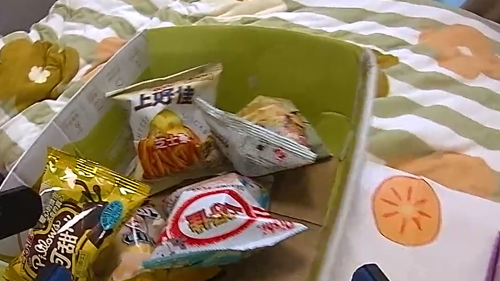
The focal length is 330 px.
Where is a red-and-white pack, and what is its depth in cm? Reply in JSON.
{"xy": [215, 221], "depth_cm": 22.7}
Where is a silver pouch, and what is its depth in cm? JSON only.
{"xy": [258, 135], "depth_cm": 26.5}
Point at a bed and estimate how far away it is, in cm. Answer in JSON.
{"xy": [478, 87], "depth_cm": 58.7}
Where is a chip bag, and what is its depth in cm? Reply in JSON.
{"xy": [166, 124], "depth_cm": 29.9}
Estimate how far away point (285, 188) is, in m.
0.321
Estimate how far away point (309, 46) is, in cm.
28.2
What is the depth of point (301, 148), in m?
0.249
